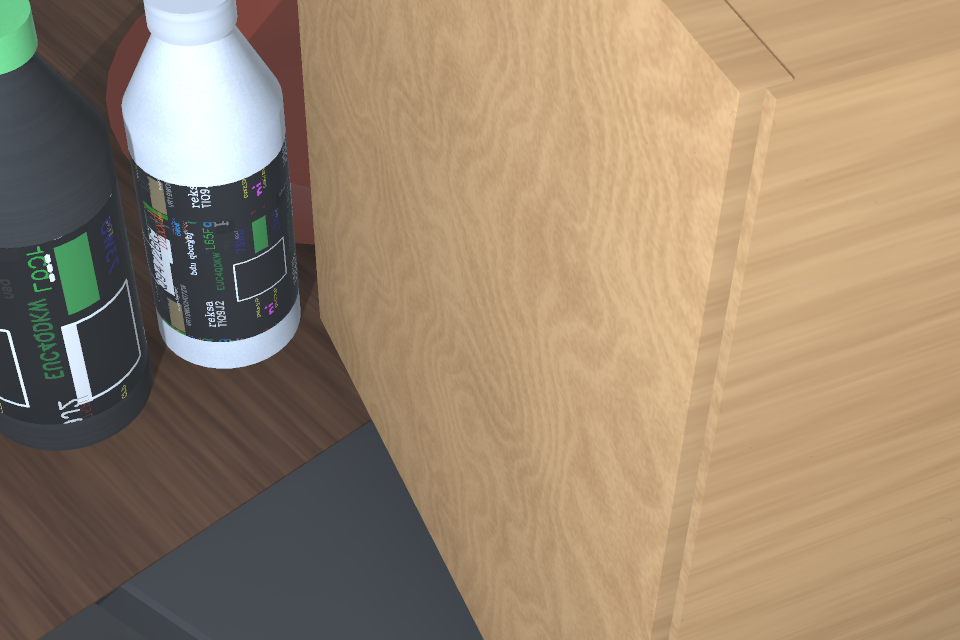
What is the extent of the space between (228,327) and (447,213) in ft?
0.62

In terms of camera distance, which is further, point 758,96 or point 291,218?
point 291,218

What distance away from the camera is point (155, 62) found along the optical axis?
1.867ft

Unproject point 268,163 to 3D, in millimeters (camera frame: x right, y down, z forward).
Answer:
(-74, -55, 595)

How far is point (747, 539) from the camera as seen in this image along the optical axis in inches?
15.51

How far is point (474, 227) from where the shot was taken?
1.489 feet

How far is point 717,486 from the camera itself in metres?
0.37

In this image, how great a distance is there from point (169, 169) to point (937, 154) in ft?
1.06

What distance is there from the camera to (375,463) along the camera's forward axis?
0.62m

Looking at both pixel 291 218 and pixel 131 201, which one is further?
pixel 131 201

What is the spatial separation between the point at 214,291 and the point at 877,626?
0.917 ft

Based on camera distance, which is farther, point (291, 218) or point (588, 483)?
point (291, 218)

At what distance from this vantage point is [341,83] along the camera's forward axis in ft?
1.77

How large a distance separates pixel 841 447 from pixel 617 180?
83 mm

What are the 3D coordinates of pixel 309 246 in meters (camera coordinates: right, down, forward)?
(-0.070, -0.030, 0.701)

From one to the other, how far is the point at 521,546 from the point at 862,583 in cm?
10.7

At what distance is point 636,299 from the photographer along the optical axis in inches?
14.28

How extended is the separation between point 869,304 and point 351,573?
0.29 meters

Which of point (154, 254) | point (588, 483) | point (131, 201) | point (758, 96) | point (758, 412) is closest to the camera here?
point (758, 96)

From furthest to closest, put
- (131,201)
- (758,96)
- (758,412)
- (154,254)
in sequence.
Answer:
(131,201)
(154,254)
(758,412)
(758,96)

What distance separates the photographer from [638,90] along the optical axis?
33.2 centimetres

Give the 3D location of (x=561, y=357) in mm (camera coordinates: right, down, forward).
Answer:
(20, 9, 418)

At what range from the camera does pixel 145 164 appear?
58.8 cm
